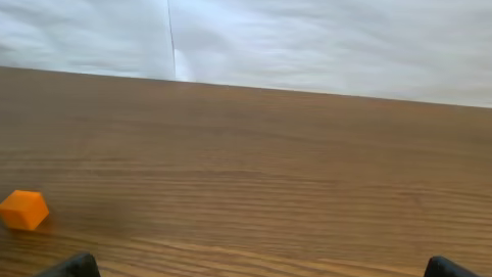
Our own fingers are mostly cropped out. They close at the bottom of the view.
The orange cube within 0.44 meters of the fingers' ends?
yes
